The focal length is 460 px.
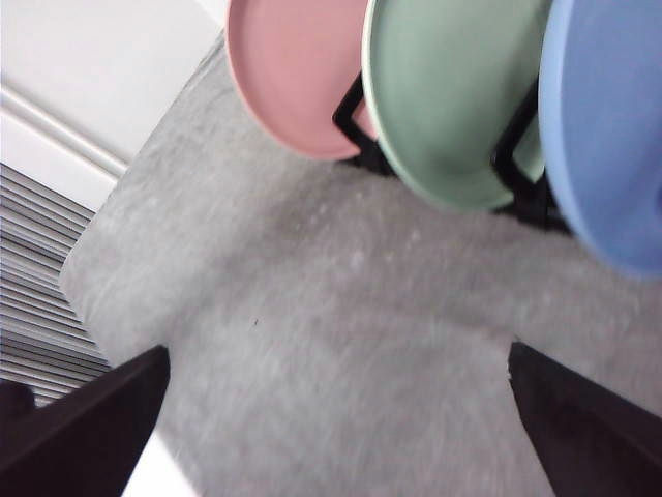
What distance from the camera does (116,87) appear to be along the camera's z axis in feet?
4.515

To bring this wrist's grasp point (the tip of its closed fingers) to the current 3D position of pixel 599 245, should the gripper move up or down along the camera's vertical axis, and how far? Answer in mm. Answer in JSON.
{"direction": "up", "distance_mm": 30}

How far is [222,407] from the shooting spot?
0.456 metres

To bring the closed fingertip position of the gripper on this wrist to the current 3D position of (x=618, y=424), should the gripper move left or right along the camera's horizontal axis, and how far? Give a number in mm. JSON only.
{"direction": "right", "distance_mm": 48}

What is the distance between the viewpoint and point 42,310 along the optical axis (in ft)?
4.725

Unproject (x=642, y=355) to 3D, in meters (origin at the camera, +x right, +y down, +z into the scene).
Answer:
(0.184, 0.066, 0.284)

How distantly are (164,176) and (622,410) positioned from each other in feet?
2.418

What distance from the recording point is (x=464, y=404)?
0.325 meters

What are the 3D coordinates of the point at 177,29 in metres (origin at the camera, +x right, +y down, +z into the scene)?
(-0.490, -0.659, 1.419)

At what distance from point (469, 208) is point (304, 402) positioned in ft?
0.699

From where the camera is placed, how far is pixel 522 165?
33.9 centimetres

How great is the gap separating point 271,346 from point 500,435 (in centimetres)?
22.8

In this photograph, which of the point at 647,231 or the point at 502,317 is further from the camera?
the point at 502,317

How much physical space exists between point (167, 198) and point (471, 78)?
514mm

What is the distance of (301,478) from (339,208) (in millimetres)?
253

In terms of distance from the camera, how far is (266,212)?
1.811ft

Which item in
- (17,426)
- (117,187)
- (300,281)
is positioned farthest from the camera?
(117,187)

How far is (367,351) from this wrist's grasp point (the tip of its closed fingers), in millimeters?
271

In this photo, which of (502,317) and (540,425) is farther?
(502,317)

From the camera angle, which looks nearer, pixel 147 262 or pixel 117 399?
pixel 117 399

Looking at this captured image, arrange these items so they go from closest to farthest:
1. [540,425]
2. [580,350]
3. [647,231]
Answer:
[540,425] < [647,231] < [580,350]

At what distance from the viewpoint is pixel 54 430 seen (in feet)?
0.266

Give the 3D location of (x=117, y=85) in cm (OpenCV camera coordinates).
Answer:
(-65.1, -47.4, 137.6)

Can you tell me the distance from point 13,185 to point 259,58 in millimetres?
1211

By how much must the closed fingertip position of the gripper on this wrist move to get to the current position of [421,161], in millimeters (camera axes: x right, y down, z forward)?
(53, -87, 186)

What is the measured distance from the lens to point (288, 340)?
0.444m

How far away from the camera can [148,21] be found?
53.48 inches
